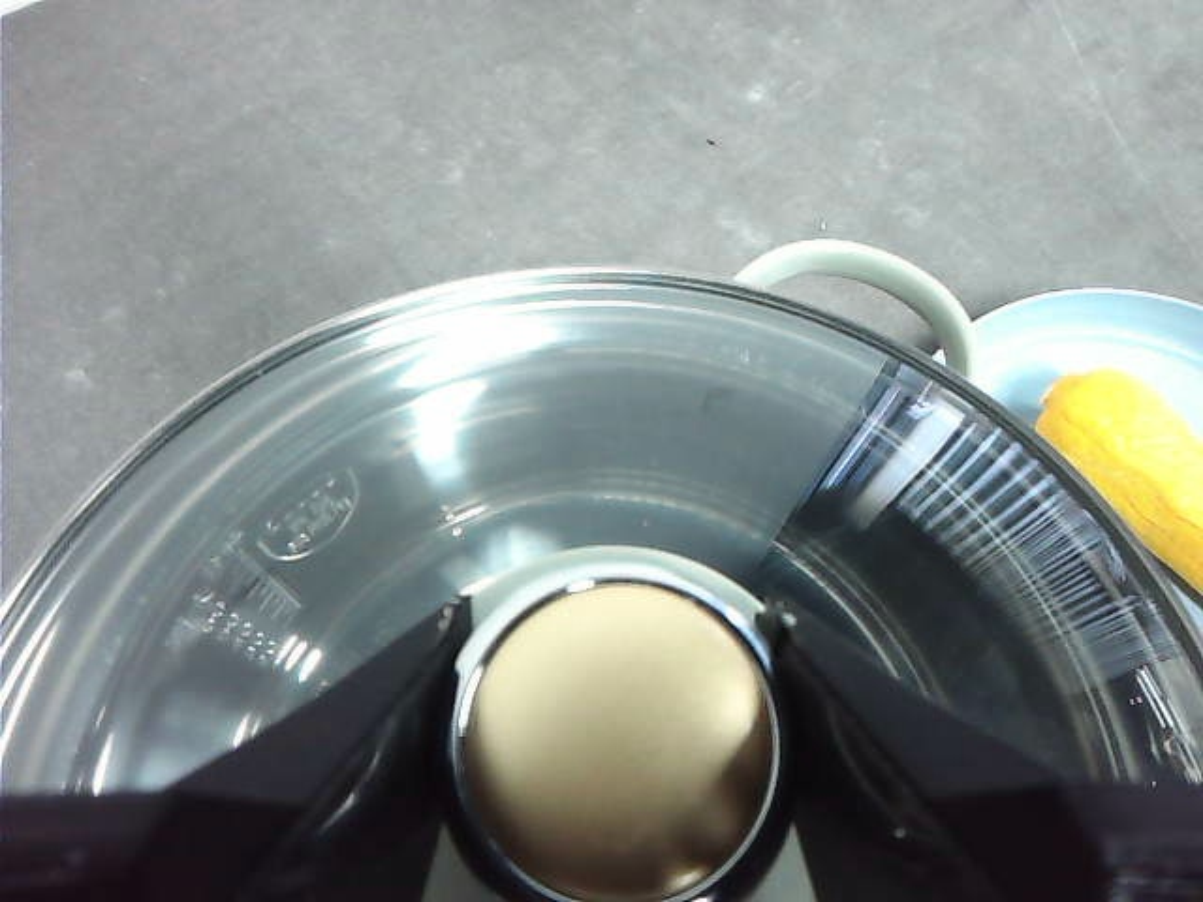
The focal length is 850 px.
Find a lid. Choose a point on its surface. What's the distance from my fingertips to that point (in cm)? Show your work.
Where the fingertips would meet: pixel (614, 624), depth ≈ 13.3 cm
Lid: pixel (465, 431), depth ≈ 20.8 cm
Ahead = object depth - fingertip depth = 20.8 - 13.3 = 7.5 cm
Right of the fingertips ≈ -3.7 cm
Down from the fingertips ≈ -3.2 cm
Straight-line distance = √(ahead² + right² + down²) = √(7.5² + (-3.7)² + (-3.2)²) = 9.0 cm
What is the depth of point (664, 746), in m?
0.097
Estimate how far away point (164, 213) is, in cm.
38.9
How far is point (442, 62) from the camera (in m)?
0.433
